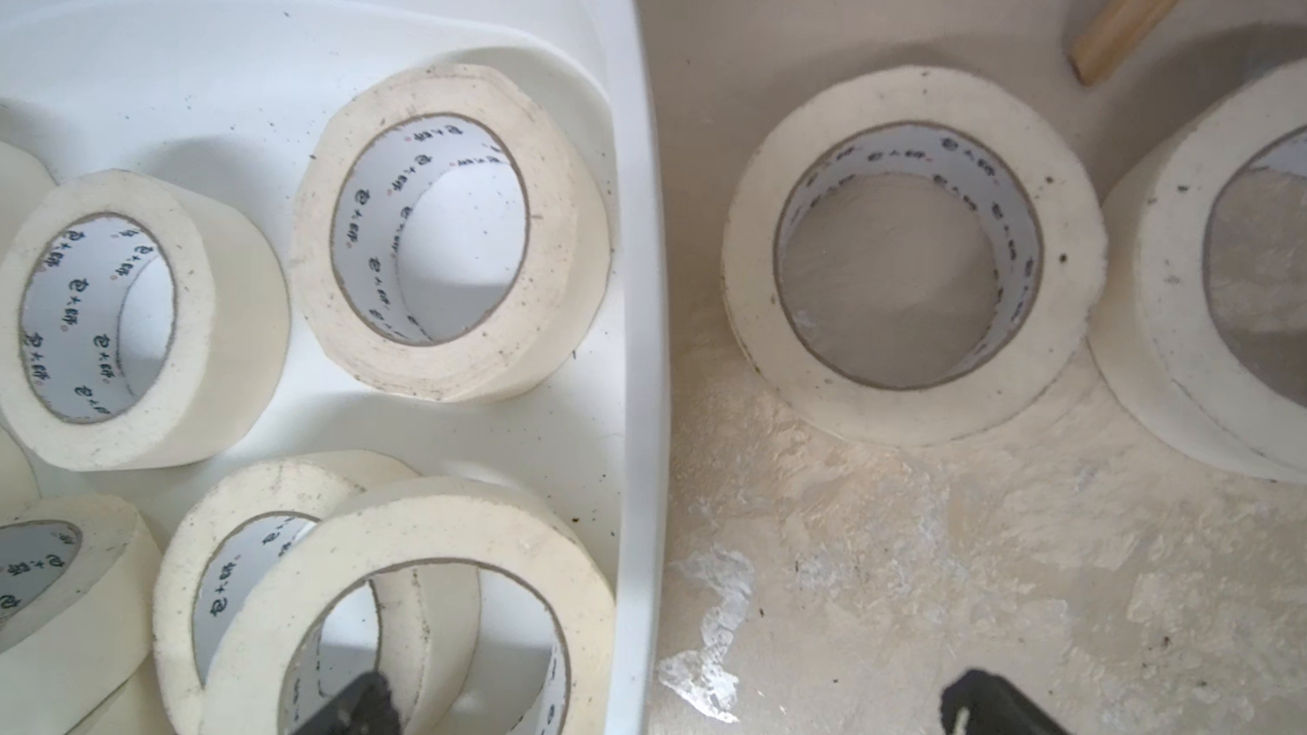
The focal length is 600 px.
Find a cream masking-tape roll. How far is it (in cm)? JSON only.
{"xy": [90, 338], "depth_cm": 27.2}
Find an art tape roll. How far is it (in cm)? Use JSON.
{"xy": [938, 125], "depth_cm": 19.0}
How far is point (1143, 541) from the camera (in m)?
0.203
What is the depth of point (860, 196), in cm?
22.9
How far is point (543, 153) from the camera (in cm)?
21.1
